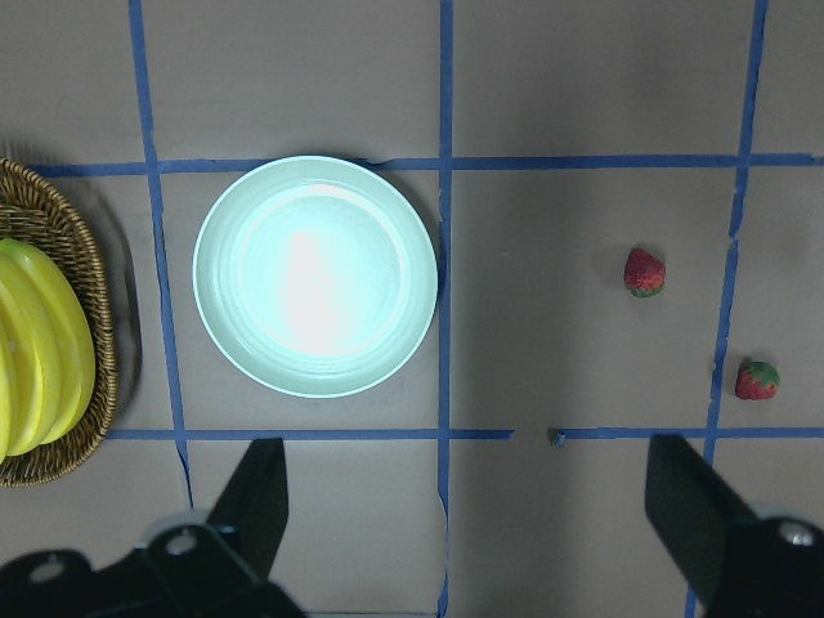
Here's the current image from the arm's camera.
Question for the scene: gripper goes 0.7 meters ahead in its facing direction — is the plate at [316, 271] still beyond it?
no
Would lining up on the plate mean heading right?
no
